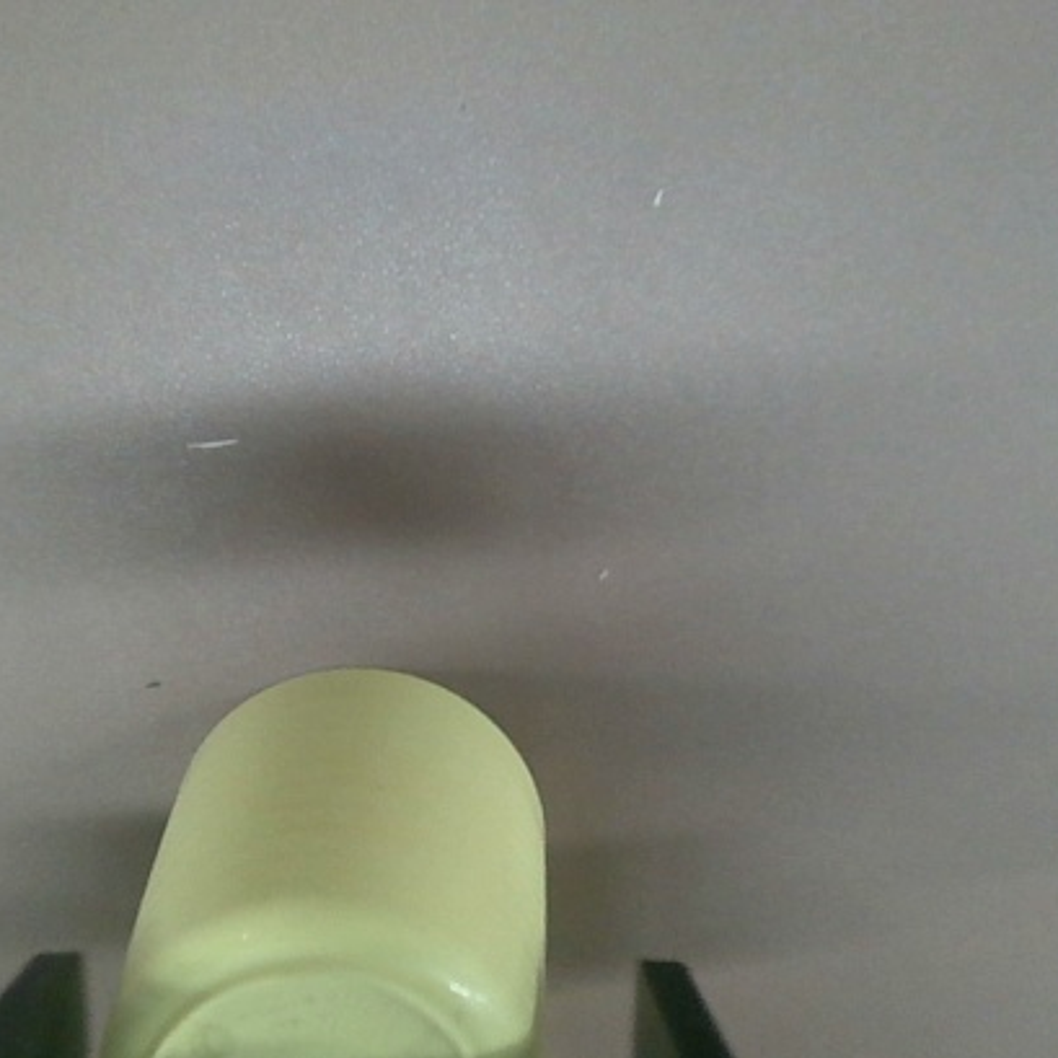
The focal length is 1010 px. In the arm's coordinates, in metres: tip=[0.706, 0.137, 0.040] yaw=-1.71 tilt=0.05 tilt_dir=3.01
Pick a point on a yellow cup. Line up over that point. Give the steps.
Yellow cup: at (337, 971)
Going straight down, the gripper lands at: (369, 989)
Error right in the picture ≈ 0.000 m
Error up in the picture ≈ 0.025 m
Picture right, in the arm's axes = (cos(yaw), sin(yaw)) = (cos(-1.71), sin(-1.71)) = (-0.139, -0.990)
Picture up, in the arm's axes = (-sin(yaw), cos(yaw)) = (0.990, -0.139)
Move = error right × picture right + error up × picture up = 0.000 × (-0.139, -0.990) + 0.025 × (0.990, -0.139) = (0.025, -0.003) m
Goal = tip + move = (0.706, 0.137) + (0.025, -0.003) = (0.731, 0.134) m
Distance to move = √(0.025² + (-0.003)²) = 0.025 m
Lined up to begin with (within 0.02 m)? 0.025 ≥ 0.02, so no
